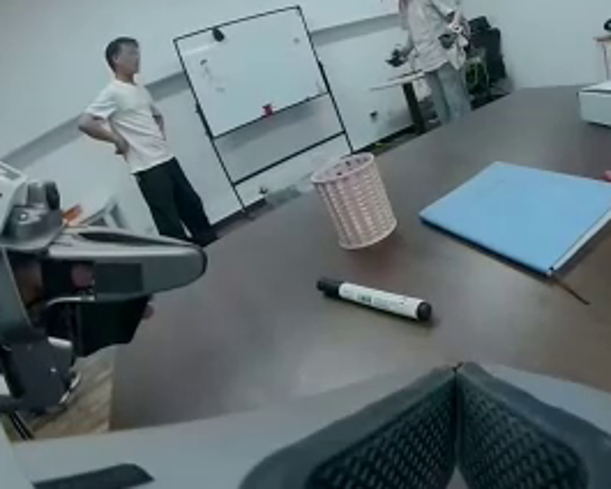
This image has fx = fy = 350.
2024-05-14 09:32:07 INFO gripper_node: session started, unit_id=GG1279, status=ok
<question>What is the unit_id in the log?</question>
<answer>GG1279</answer>
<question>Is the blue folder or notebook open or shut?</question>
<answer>shut</answer>
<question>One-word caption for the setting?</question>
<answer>Office</answer>
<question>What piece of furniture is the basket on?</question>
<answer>table</answer>
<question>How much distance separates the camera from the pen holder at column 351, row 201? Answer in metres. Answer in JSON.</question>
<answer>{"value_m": 0.43}</answer>
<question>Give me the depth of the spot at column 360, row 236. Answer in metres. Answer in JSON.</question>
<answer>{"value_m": 0.45}</answer>
